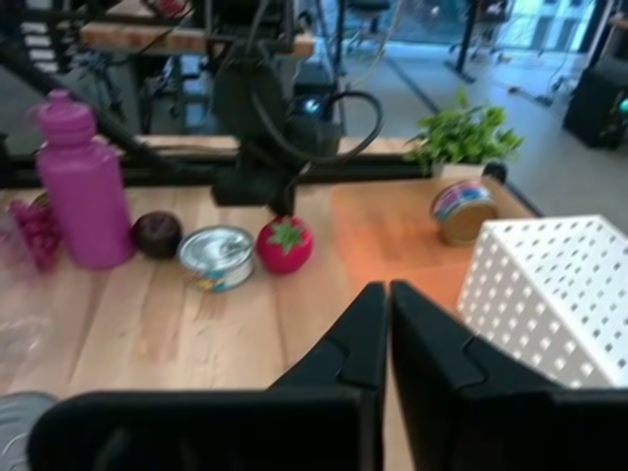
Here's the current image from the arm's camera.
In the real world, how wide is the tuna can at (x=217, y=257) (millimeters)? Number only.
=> 83
